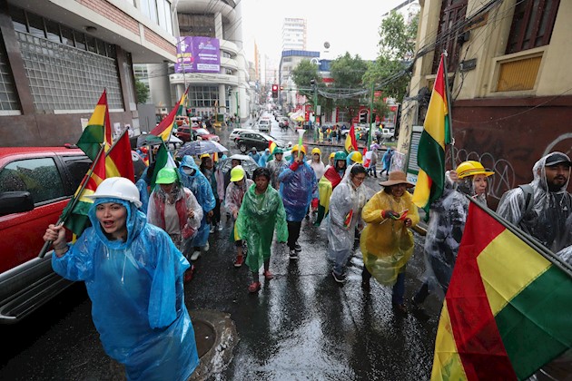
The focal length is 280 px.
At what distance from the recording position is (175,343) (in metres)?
1.95

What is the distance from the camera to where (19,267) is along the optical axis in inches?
109

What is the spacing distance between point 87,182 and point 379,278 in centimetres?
320

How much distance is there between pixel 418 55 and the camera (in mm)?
10469

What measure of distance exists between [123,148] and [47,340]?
2216 millimetres

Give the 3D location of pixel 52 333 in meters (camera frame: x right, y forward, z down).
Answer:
(-2.52, 3.05, 1.54)

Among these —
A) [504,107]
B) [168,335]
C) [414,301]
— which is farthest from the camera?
[504,107]

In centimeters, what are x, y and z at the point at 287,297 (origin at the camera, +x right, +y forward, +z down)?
(2, 380, 144)

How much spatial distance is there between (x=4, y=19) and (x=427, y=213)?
33.7ft

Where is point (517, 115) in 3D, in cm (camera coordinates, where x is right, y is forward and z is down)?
(508, 621, -165)

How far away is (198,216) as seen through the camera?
362 centimetres

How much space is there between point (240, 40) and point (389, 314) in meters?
58.0

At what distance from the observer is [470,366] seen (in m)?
1.44

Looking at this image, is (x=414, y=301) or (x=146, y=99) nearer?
(x=414, y=301)

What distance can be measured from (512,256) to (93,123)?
3278 mm

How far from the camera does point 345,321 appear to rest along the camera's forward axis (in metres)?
3.35

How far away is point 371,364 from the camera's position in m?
2.78

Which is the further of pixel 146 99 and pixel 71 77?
pixel 146 99

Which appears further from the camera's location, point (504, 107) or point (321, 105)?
point (321, 105)

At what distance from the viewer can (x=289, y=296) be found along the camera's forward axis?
383 centimetres

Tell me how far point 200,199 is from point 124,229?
2629mm

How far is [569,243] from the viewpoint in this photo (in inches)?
109

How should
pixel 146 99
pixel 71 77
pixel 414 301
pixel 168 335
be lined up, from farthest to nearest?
1. pixel 146 99
2. pixel 71 77
3. pixel 414 301
4. pixel 168 335
